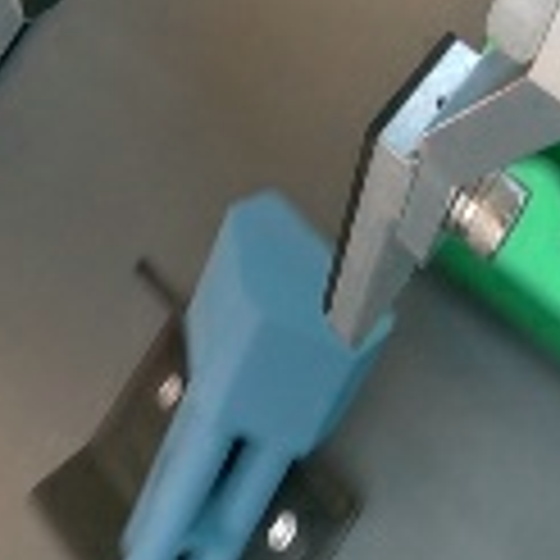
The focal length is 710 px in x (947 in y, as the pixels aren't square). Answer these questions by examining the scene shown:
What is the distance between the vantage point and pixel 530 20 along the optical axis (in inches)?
4.14

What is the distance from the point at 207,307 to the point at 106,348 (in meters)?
0.137

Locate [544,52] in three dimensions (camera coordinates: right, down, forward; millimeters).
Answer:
(35, -23, 102)

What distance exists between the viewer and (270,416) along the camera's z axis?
254 mm

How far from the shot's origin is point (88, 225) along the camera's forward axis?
0.393 metres

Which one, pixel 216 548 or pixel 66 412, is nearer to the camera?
pixel 216 548

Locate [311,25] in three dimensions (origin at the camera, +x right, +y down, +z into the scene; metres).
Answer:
(0.016, -0.105, 0.397)

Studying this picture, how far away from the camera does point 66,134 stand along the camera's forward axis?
0.405 meters

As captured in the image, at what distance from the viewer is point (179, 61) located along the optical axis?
0.403m

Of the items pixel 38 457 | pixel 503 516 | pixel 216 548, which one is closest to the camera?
pixel 216 548

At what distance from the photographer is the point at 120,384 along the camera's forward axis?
37.5cm

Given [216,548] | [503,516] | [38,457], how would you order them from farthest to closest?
[38,457] → [503,516] → [216,548]

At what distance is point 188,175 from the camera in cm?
39.1

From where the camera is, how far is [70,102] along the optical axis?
40.8 cm

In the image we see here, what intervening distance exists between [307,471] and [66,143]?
8.21 inches

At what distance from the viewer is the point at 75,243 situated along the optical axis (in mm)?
392

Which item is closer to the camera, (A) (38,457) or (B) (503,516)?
(B) (503,516)

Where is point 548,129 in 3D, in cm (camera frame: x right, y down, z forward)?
(3.6, -1.6, 10.5)

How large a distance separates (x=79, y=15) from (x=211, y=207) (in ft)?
0.420

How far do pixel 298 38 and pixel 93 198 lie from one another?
0.133m

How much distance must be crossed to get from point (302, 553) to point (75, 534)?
10.8 centimetres

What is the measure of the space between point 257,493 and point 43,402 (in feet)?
0.492
